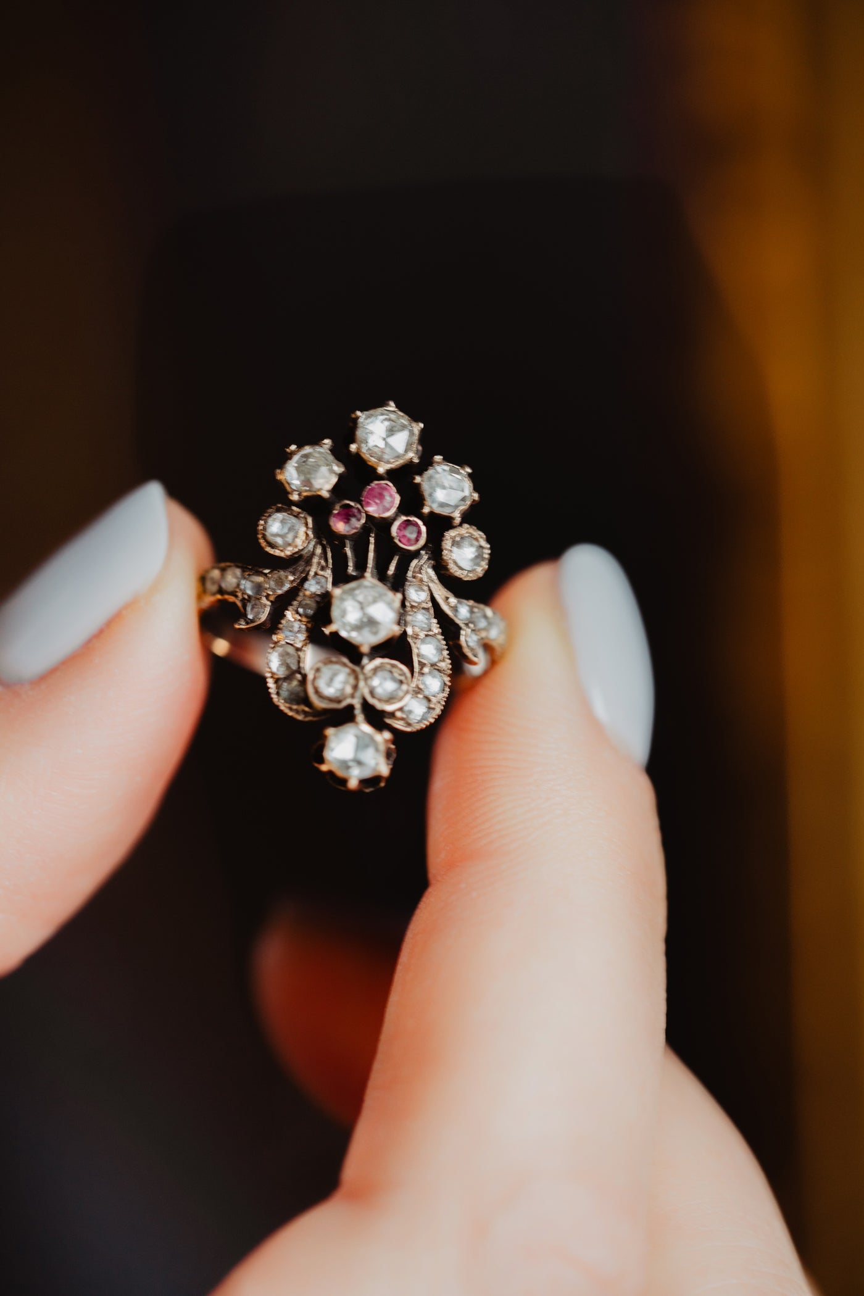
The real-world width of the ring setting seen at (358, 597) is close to 0.7 inches.
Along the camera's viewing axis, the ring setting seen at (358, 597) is 2.9 inches out.
